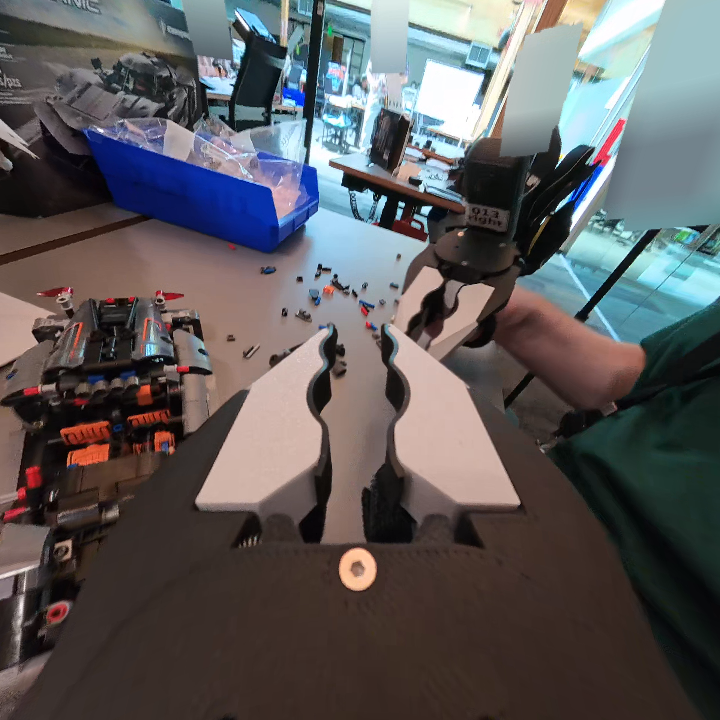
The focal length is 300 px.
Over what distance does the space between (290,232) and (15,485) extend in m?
0.444

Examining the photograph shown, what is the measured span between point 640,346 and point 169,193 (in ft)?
2.138

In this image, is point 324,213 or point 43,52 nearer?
point 43,52

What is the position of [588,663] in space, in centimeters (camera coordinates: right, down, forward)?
(3.0, 4.0, 4.0)

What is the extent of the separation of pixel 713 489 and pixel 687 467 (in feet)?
0.063

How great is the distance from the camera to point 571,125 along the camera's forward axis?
4260mm

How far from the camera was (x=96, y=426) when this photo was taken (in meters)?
0.193

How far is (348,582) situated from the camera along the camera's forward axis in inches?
1.97

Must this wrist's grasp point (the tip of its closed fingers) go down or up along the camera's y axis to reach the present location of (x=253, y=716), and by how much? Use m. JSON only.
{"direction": "down", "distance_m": 0.058}

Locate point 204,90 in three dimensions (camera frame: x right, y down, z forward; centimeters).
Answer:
(-94.1, -163.5, 183.4)

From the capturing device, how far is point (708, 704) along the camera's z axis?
148 mm

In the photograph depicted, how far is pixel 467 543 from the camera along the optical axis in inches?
2.40

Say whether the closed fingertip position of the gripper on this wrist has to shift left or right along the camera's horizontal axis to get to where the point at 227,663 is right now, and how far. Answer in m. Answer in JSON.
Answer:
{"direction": "left", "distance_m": 0.018}

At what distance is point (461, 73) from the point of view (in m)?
4.407

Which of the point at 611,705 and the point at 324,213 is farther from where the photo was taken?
the point at 324,213

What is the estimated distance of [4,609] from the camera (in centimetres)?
12.1

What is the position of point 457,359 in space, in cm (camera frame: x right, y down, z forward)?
(12.8, -0.1, 39.9)

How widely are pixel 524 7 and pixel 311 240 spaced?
6.211 meters

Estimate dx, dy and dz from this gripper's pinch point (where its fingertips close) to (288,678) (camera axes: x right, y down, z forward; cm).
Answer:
(-0.9, 5.6, -11.3)

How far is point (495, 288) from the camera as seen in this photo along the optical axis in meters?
0.259

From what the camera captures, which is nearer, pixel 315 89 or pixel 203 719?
pixel 203 719

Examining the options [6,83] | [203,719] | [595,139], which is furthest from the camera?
[595,139]

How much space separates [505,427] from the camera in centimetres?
8.0

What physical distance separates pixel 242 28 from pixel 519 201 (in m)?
3.226

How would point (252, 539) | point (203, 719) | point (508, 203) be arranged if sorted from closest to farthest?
point (203, 719)
point (252, 539)
point (508, 203)

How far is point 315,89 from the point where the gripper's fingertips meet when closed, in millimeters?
1634

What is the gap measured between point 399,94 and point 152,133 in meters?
2.834
